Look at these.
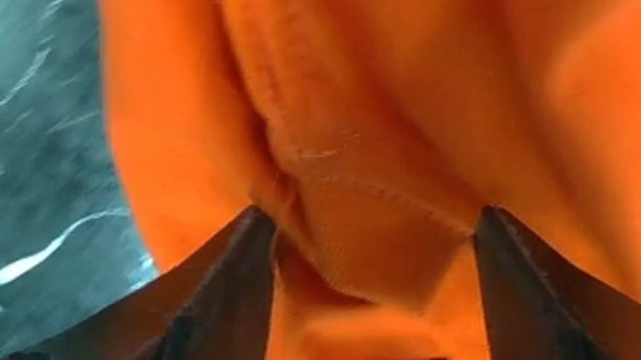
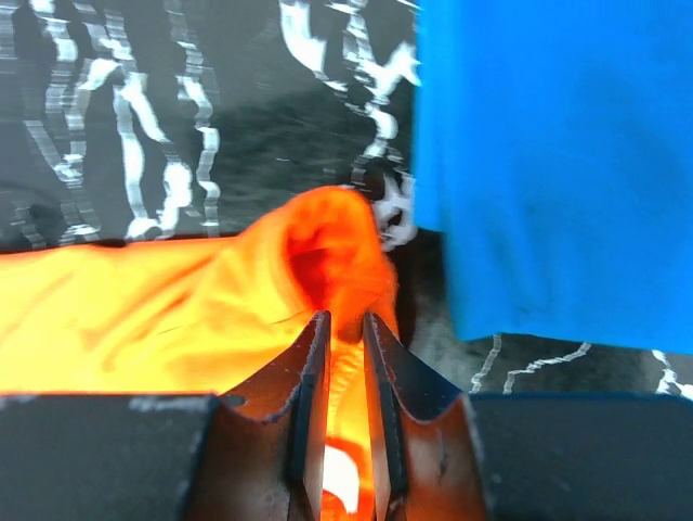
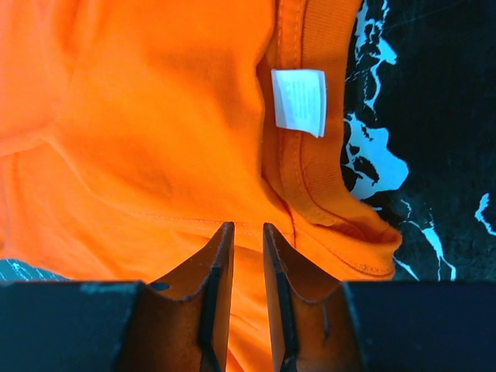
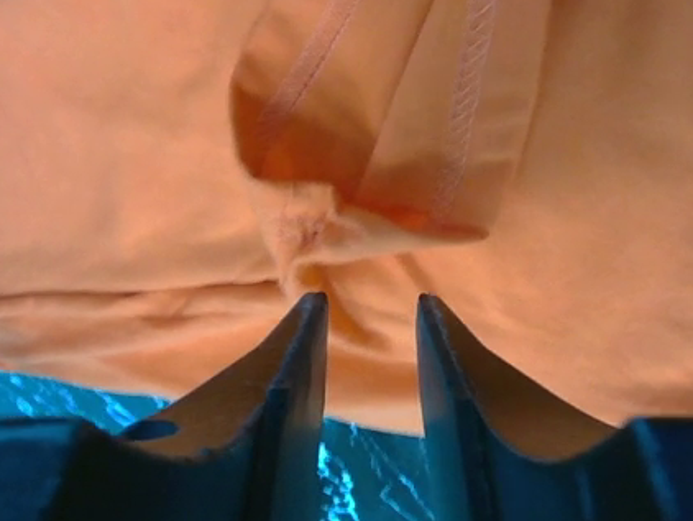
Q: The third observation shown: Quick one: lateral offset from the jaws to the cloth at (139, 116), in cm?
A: Best guess: 6.1 cm to the left.
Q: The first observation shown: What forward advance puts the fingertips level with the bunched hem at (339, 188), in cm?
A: Approx. 0.6 cm.
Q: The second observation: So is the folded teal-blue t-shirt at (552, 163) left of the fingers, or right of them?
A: Right, that's it.
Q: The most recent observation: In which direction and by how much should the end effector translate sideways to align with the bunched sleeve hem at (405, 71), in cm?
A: 0.8 cm to the right, approximately.
